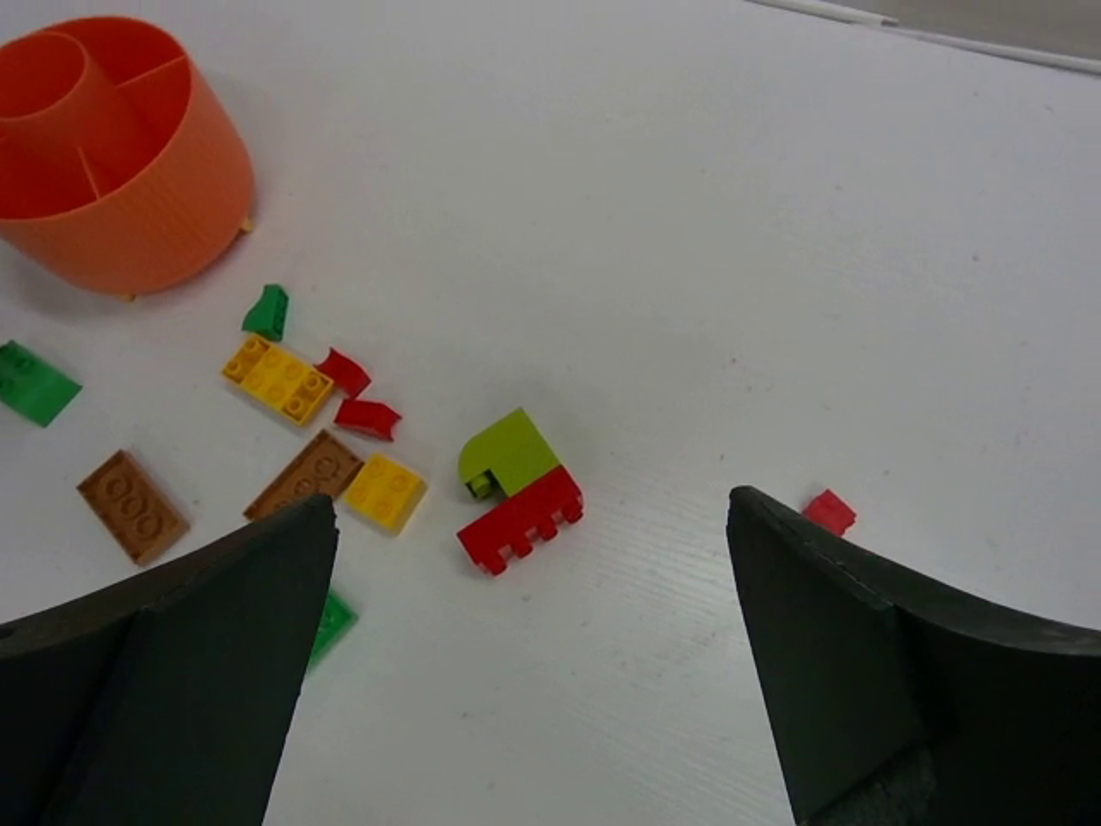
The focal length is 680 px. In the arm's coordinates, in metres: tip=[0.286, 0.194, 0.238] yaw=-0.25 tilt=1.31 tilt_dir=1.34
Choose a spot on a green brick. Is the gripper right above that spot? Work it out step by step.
Green brick: at (36, 391)
Where the gripper would land: (576, 634)
Error right in the image ≈ -0.314 m
Error up in the image ≈ 0.139 m
Image right, in the arm's axes = (cos(yaw), sin(yaw)) = (cos(-0.25), sin(-0.25)) = (0.969, -0.247)
Image up, in the arm's axes = (-sin(yaw), cos(yaw)) = (0.247, 0.969)
Move = error right · image right + error up · image up = -0.314 · (0.969, -0.247) + 0.139 · (0.247, 0.969) = (-0.270, 0.212) m
Target = tip + move = (0.286, 0.194) + (-0.270, 0.212) = (0.016, 0.406) m
Length of the move = √((-0.270)² + 0.212²) = 0.343 m
Lined up (within 0.02 m)? 0.343 ≥ 0.02, so no
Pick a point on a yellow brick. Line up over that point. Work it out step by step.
Yellow brick: at (384, 491)
Where the gripper would land: (576, 634)
Error right in the image ≈ -0.098 m
Error up in the image ≈ 0.071 m
Image right, in the arm's axes = (cos(yaw), sin(yaw)) = (cos(-0.25), sin(-0.25)) = (0.969, -0.247)
Image up, in the arm's axes = (-sin(yaw), cos(yaw)) = (0.247, 0.969)
Move = error right · image right + error up · image up = -0.098 · (0.969, -0.247) + 0.071 · (0.247, 0.969) = (-0.077, 0.093) m
Target = tip + move = (0.286, 0.194) + (-0.077, 0.093) = (0.209, 0.287) m
Length of the move = √((-0.077)² + 0.093²) = 0.121 m
Already lined up (within 0.02 m)? 0.121 ≥ 0.02, so no
